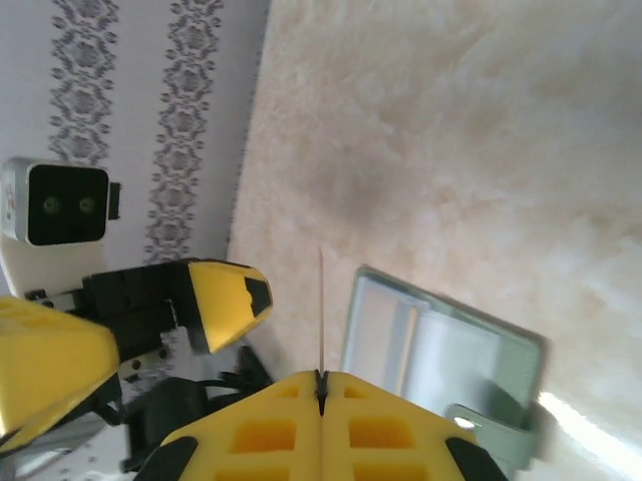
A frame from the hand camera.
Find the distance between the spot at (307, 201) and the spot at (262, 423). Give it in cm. 35.1 cm
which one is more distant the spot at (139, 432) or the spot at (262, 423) the spot at (139, 432)
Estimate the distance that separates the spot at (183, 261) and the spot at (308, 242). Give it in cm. 17.5 cm
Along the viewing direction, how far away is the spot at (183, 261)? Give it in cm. 24.9 cm
